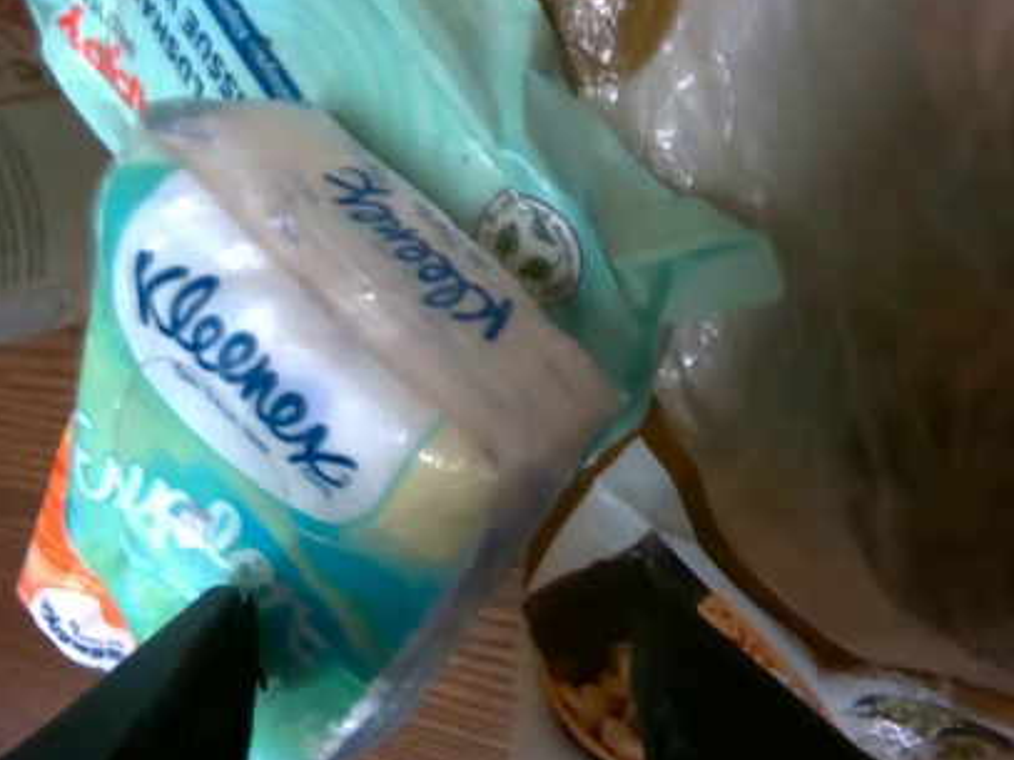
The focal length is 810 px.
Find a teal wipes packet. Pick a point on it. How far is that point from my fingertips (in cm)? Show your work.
Where the fingertips would meet: at (449, 633), depth ≈ 9.5 cm
Teal wipes packet: at (345, 409), depth ≈ 7.5 cm
Forward = object depth - fingertip depth = 7.5 - 9.5 = -2.0 cm
Right of the fingertips ≈ -1.0 cm
Down from the fingertips ≈ -2.8 cm
Distance = √(forward² + right² + down²) = √((-2.0)² + (-1.0)² + (-2.8)²) = 3.6 cm
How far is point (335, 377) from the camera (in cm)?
7.6
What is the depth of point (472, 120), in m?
0.094
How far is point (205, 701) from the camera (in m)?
0.077
